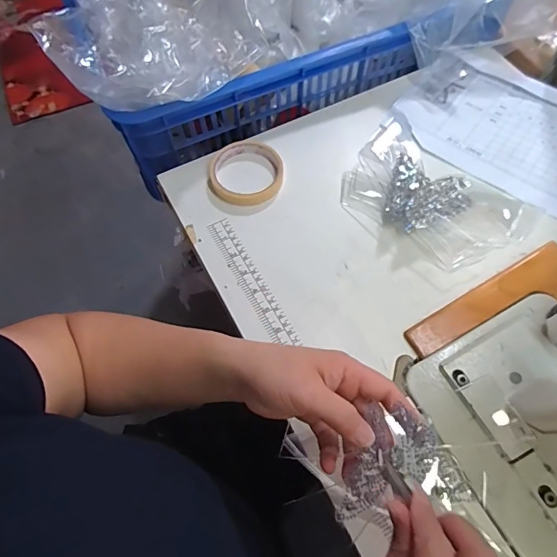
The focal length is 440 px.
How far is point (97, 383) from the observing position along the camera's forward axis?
37.4 centimetres

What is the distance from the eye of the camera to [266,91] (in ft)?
1.856

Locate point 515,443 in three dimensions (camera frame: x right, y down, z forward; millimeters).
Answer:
(209, 146, 385)

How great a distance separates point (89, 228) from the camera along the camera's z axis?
1496 millimetres

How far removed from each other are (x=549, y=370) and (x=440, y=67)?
1.406ft

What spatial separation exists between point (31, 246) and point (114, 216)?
28.0cm

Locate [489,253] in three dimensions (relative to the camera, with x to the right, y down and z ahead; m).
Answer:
(0.237, -0.028, 0.491)

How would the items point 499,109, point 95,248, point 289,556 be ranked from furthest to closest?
point 95,248 > point 499,109 > point 289,556

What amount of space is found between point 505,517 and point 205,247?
391mm

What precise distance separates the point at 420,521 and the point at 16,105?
74.38 inches

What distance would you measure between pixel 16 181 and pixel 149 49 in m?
1.304

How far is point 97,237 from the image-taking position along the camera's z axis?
1.488 meters

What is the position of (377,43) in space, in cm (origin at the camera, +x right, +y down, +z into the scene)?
(13.0, -30.9, 57.4)

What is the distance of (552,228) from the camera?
50.3cm

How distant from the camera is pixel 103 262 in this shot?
1453 millimetres

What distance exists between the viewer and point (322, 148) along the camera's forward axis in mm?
560

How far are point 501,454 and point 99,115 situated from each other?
1675mm

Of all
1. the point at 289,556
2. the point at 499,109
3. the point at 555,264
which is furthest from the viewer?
the point at 499,109

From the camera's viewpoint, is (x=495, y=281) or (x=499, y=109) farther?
(x=499, y=109)

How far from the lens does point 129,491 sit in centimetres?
26.6

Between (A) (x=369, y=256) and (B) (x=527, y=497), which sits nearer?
(B) (x=527, y=497)

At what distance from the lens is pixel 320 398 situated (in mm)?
291

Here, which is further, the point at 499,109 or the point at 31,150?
the point at 31,150
